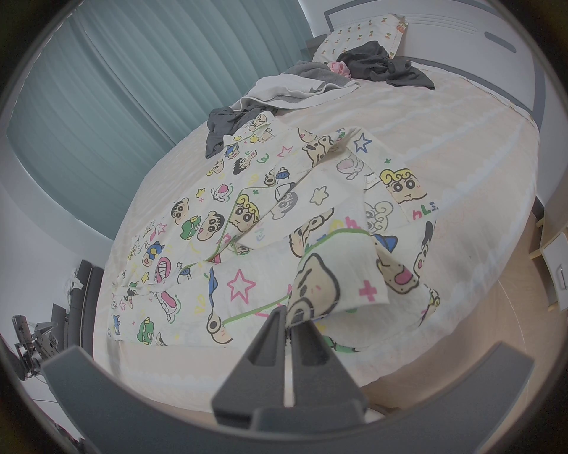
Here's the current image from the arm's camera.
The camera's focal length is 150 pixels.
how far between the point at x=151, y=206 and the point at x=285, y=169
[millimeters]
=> 534 millimeters
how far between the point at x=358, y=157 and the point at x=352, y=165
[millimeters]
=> 12 millimeters
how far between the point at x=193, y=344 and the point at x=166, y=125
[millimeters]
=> 1659 millimeters
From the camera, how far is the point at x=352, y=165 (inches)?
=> 6.7 inches
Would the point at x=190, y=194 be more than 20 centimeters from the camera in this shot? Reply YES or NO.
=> YES
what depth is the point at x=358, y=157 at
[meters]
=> 0.166 meters
